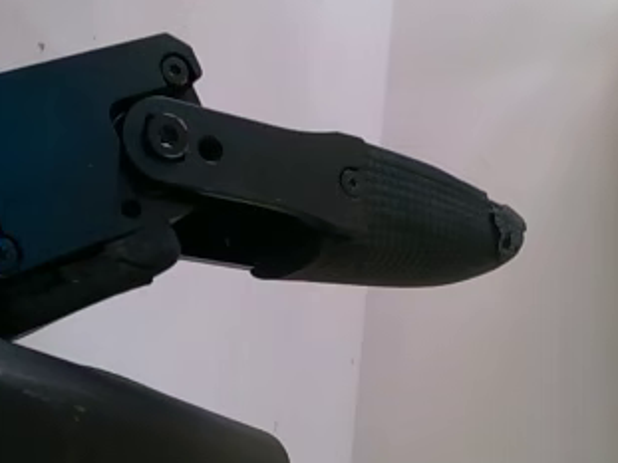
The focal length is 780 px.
[request] Compute the depth of point (615, 163) in camera coordinates. (Unit: centimeters) No need to be exact. Don't use digits.
[reply] seventy-one centimetres
[request] How far away does point (515, 154) sit from the point where this was shot (centimeters)? No need to be exact. Don't use digits.
[reply] seventy-four centimetres
[request] Need depth of point (36, 169) from the camera. (Unit: centimeters) No need to be exact. Don't use digits.
[reply] eight centimetres
